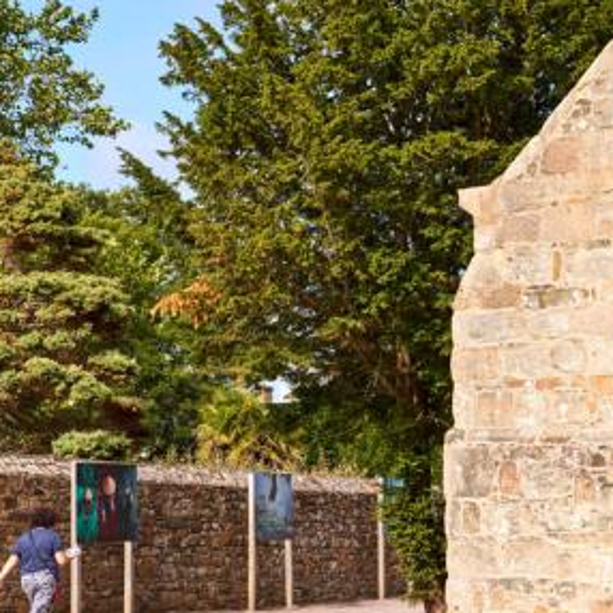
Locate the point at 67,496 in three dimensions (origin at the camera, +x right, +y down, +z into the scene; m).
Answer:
(-2.74, 2.18, 19.93)

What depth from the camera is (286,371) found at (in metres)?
17.6

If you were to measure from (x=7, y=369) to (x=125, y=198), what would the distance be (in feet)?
46.3

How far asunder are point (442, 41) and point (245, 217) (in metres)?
2.55

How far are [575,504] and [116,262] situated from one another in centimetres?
1864

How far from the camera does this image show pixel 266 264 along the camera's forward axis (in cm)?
1642

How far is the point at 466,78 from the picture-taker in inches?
646

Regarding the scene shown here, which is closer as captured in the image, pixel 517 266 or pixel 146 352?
pixel 517 266

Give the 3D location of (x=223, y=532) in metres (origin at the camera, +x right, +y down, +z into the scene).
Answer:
(-1.08, 2.96, 22.74)

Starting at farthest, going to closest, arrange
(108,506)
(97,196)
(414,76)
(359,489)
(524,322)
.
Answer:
(97,196) → (359,489) → (108,506) → (414,76) → (524,322)

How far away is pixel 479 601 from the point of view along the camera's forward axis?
13588mm

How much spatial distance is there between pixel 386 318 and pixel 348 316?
369 millimetres

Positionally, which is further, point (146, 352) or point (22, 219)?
point (146, 352)

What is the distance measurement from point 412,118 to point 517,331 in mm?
3995

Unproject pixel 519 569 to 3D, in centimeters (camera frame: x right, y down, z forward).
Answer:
(163, 201, 1335)

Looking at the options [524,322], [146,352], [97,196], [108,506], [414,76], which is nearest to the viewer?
[524,322]

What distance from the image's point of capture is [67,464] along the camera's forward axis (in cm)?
2011

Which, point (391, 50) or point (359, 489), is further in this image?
point (359, 489)

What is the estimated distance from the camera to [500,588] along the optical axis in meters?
13.5

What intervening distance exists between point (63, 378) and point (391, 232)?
34.7ft

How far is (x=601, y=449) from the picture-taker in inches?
512

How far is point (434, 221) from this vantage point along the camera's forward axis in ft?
54.0

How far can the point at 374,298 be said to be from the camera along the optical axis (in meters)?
16.3
